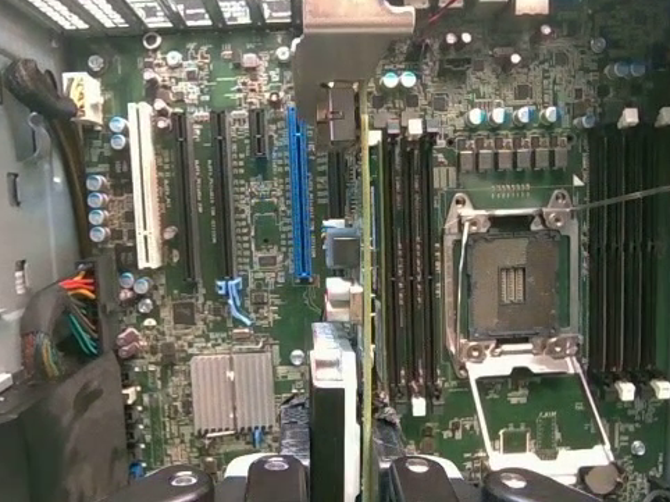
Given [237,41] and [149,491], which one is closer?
[149,491]

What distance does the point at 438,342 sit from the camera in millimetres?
308

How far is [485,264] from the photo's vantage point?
0.306m

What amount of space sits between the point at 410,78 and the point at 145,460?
0.845 feet

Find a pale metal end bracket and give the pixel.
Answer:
(339, 18)

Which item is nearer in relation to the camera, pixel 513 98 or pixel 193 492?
pixel 193 492

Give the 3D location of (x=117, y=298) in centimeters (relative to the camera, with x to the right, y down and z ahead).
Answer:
(-11.7, 2.5, 28.9)

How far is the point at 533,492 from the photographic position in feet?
0.320

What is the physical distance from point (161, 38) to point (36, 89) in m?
0.084

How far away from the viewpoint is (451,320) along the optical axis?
1.010ft

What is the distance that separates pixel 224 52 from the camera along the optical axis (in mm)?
291

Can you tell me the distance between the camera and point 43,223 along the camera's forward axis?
0.257 m

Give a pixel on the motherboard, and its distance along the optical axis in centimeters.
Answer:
(256,214), 29.8 centimeters

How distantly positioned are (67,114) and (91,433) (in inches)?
5.67

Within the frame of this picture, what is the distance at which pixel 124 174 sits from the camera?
0.953 ft

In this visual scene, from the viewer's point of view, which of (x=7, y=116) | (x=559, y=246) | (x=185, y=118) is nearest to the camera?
(x=7, y=116)

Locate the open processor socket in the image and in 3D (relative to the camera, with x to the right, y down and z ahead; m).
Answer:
(513, 284), at (0.099, 0.019, 0.309)

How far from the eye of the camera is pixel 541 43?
30.0cm

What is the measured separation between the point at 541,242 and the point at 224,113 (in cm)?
18.8

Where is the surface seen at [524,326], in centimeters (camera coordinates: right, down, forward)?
(10.6, 4.2, 31.1)

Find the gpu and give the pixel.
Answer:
(344, 374)
